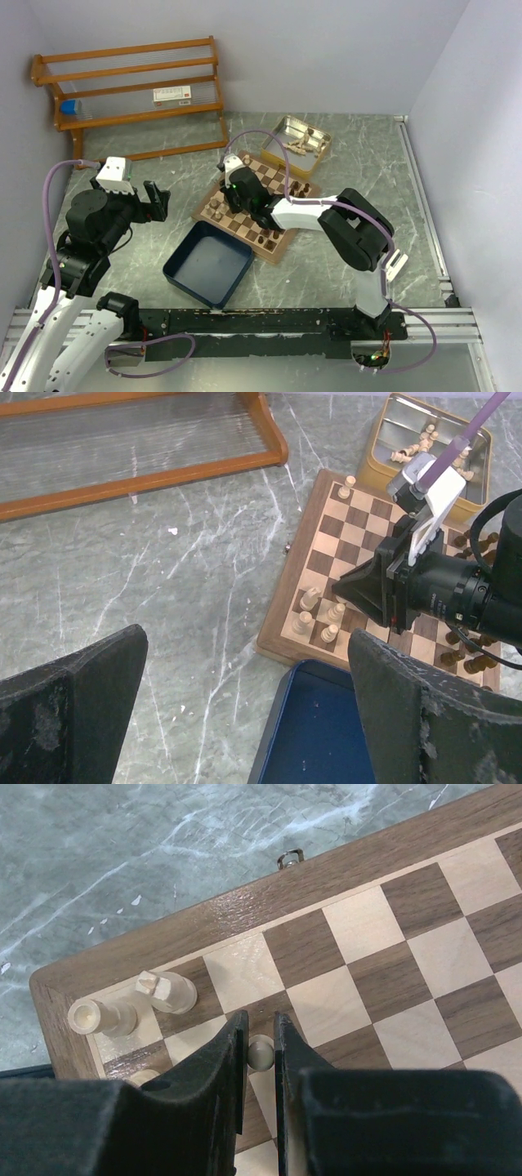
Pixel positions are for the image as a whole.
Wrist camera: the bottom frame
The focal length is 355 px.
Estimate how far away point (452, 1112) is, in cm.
3.2
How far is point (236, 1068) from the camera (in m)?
0.11
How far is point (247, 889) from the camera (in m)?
0.17
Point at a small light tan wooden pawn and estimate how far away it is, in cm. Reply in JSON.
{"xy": [259, 1052], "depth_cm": 14.1}
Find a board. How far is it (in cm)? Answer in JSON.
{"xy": [447, 956], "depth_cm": 16.5}
